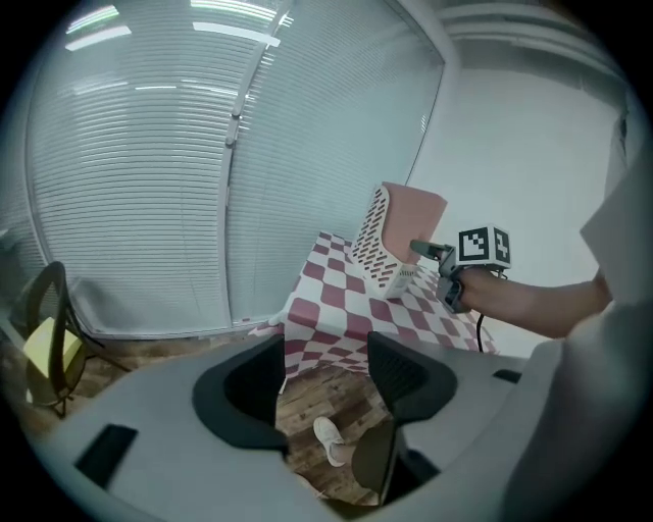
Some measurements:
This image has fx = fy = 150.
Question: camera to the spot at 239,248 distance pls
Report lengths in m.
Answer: 0.693 metres

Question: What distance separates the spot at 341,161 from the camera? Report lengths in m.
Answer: 0.700 metres

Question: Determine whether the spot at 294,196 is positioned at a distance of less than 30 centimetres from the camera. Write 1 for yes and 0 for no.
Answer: 0

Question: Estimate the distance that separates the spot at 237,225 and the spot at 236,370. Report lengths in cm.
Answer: 72.3 centimetres

